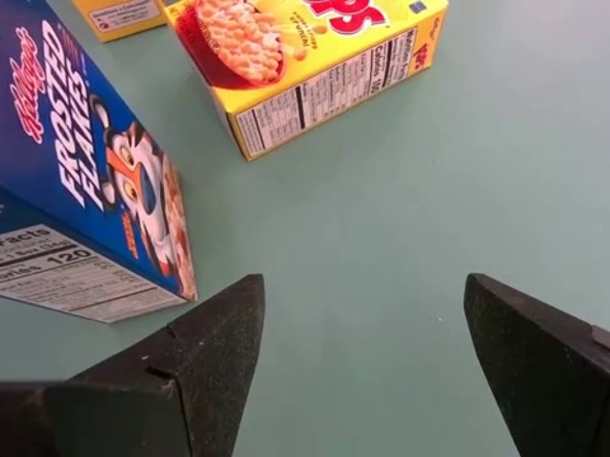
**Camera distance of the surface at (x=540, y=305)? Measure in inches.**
3.3

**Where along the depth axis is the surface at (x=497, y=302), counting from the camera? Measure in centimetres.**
8.7

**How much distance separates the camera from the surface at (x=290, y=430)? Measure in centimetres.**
17.0

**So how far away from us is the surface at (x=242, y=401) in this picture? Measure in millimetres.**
91

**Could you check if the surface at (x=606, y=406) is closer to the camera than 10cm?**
Yes

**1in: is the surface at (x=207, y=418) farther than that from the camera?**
Yes

